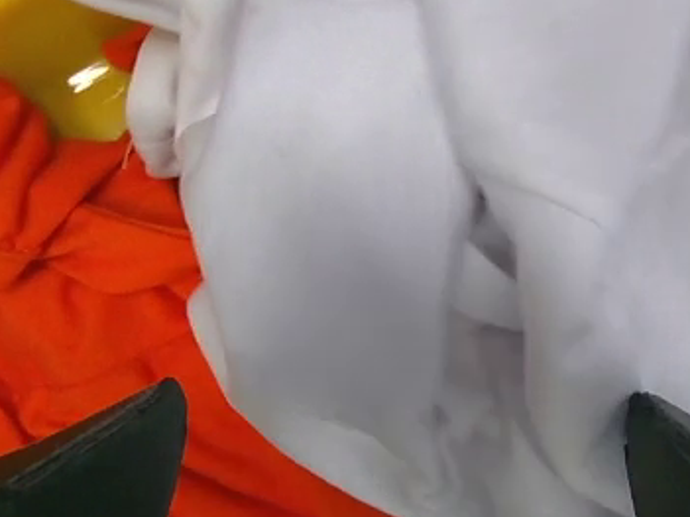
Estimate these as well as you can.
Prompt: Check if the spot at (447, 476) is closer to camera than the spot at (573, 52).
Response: no

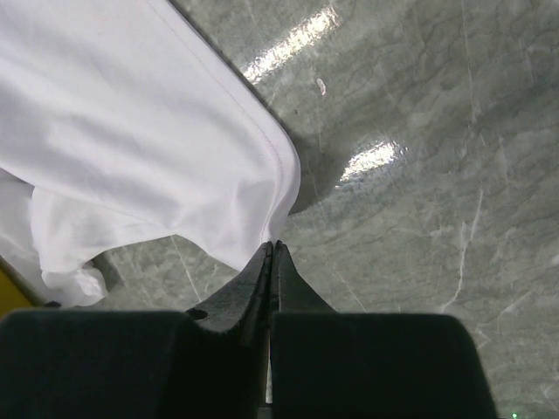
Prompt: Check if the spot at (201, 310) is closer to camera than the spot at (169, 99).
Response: yes

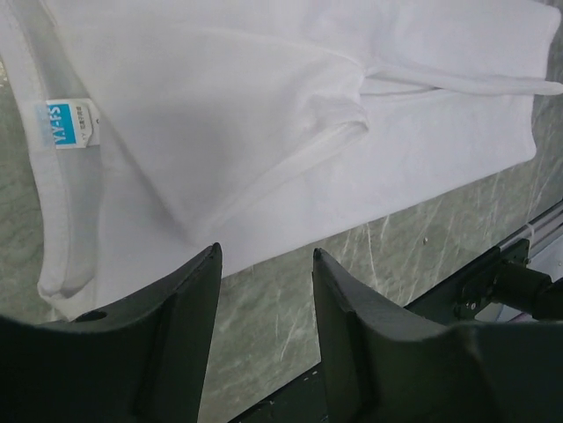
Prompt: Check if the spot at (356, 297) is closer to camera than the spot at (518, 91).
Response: yes

